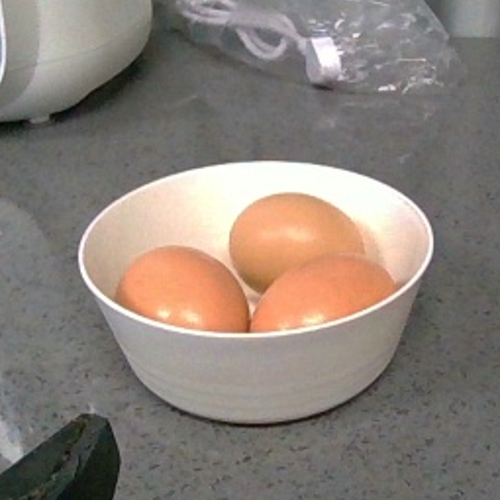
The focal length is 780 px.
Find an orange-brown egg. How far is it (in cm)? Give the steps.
Location: (179, 285)
Edges: (127, 272), (245, 302)
Size in pixels = sqrt((245 - 127)^2 + (302 - 272)^2) = 122 px
Actual size ≈ 4.0 cm
Depth = focal length * actual size / size in pixels = 780 * 4.0 / 122 = 25.6 cm
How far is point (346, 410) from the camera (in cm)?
26.0
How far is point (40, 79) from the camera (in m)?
0.44
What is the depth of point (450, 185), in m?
0.41
